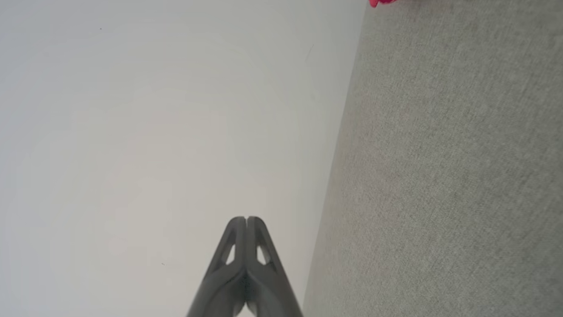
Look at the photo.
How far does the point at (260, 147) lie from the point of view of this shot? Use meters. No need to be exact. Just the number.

0.53

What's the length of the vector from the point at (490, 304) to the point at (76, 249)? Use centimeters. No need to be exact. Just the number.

59

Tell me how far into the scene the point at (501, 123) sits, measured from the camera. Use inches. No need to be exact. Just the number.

6

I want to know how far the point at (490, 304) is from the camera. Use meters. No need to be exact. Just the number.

0.15

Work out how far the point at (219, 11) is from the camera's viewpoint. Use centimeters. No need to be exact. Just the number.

45

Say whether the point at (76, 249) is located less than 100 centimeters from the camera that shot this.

yes

